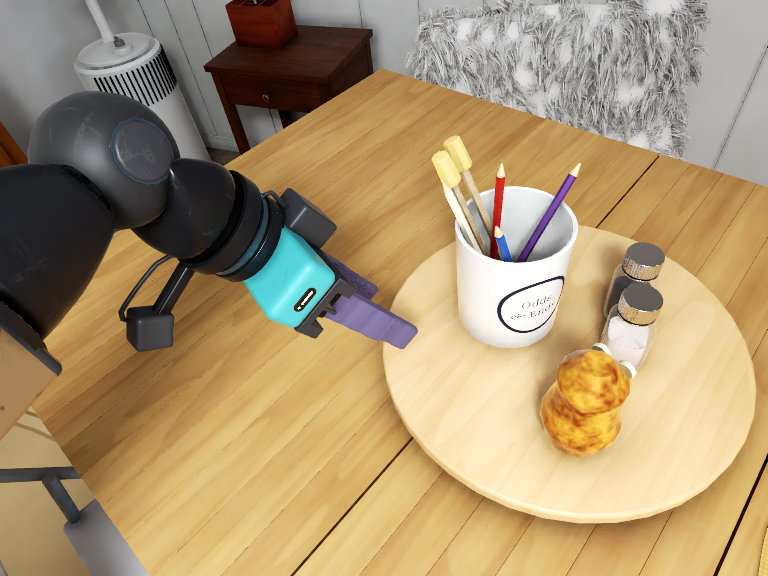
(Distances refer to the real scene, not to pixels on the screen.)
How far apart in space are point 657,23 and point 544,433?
114.0 centimetres

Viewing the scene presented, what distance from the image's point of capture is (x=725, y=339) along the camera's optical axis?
1.679 feet

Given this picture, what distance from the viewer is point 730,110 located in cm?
144.1

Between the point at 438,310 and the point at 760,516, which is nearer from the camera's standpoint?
the point at 760,516

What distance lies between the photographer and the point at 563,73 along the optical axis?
128.0cm

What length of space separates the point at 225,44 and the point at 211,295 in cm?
161.0

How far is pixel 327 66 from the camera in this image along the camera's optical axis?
151.2 centimetres

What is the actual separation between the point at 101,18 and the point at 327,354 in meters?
1.662

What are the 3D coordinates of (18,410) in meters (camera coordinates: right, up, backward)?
(-0.156, -0.052, -0.220)

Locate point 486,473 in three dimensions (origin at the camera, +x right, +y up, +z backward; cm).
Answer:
(8.9, -16.2, -44.9)

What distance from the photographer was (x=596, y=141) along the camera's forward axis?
812mm

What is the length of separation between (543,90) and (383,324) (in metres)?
1.122

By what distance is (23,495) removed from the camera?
1.337 metres

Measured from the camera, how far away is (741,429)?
17.73 inches

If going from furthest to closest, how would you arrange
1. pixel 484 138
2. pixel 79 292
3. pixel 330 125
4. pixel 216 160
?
1. pixel 216 160
2. pixel 330 125
3. pixel 484 138
4. pixel 79 292

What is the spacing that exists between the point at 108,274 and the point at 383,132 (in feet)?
1.618

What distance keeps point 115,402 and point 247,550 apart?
0.794 feet

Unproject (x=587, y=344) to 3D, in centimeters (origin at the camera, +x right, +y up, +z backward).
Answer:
(20.8, -5.8, -52.5)

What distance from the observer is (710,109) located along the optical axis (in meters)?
1.459

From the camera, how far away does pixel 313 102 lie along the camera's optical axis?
1.560 m

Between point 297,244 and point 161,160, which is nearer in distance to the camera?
point 161,160

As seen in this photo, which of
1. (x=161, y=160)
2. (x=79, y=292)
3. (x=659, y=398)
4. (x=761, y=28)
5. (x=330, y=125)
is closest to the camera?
(x=79, y=292)

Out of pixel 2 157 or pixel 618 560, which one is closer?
pixel 618 560
